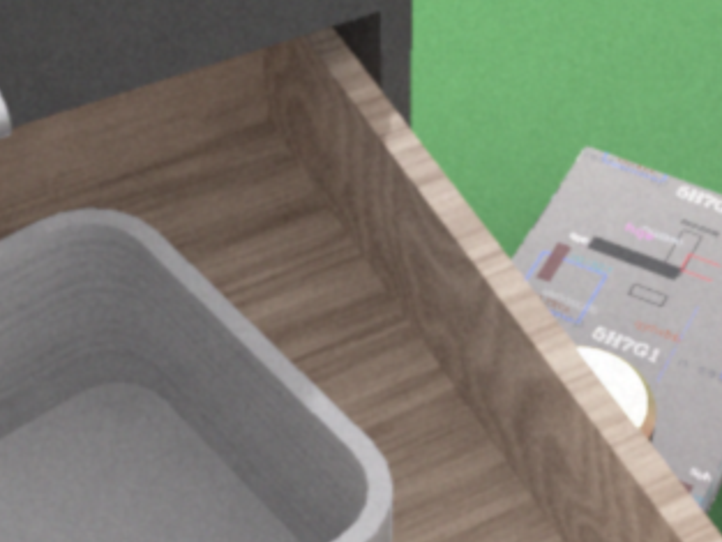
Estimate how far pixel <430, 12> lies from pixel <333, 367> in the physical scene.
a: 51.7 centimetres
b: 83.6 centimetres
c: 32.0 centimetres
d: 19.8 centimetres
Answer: a: 51.7 centimetres
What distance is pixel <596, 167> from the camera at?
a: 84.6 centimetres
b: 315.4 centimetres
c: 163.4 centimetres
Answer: a: 84.6 centimetres
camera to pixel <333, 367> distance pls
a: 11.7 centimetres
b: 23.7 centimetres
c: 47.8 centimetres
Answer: c: 47.8 centimetres
